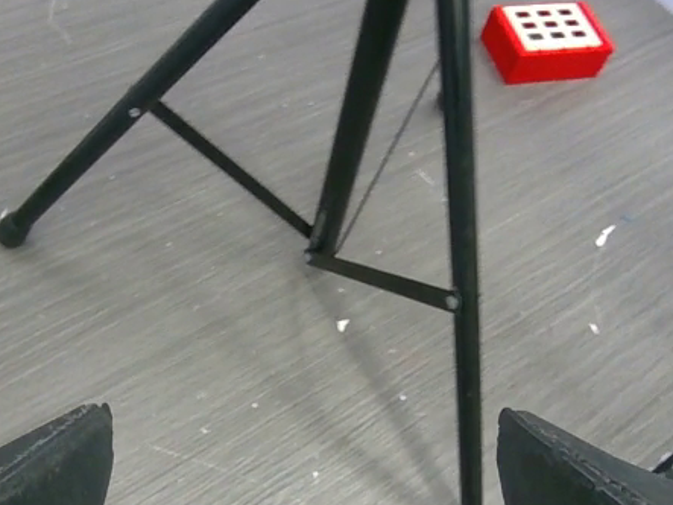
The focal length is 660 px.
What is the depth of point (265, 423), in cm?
40.1
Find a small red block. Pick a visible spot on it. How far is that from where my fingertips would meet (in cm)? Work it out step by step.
Where the fingertips would meet: pixel (303, 428), depth ≈ 14.9 cm
Small red block: pixel (544, 40), depth ≈ 56.1 cm
Forward = object depth − fingertip depth = 56.1 − 14.9 = 41.2 cm
Right of the fingertips ≈ 20.1 cm
Down from the fingertips ≈ -28.4 cm
Straight-line distance = √(forward² + right² + down²) = √(41.2² + 20.1² + (-28.4)²) = 53.9 cm
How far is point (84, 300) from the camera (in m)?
0.421
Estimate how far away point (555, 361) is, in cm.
45.2
